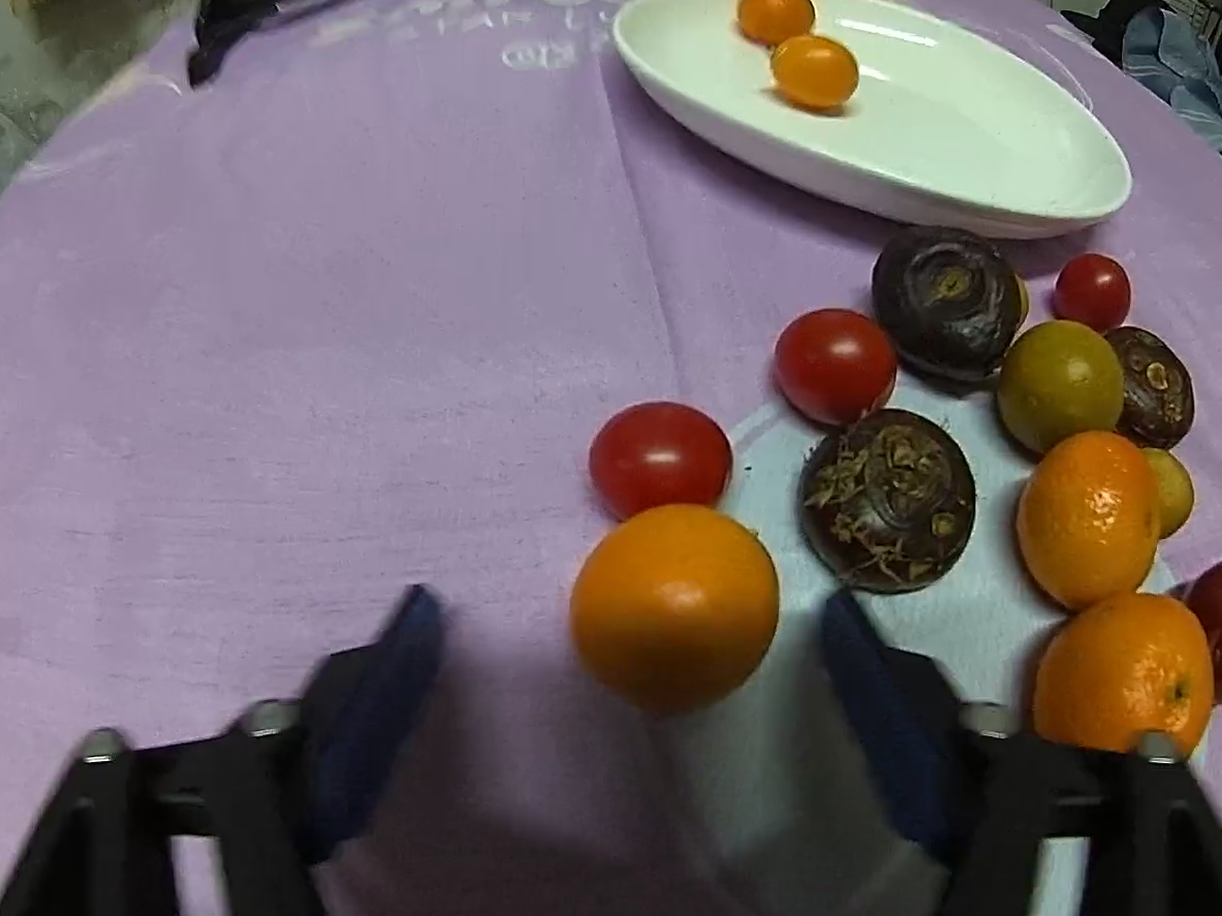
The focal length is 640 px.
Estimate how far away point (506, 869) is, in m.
0.10
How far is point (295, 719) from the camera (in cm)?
7.2
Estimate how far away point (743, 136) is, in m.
0.19
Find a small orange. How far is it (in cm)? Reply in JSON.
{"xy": [676, 605], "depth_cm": 9.9}
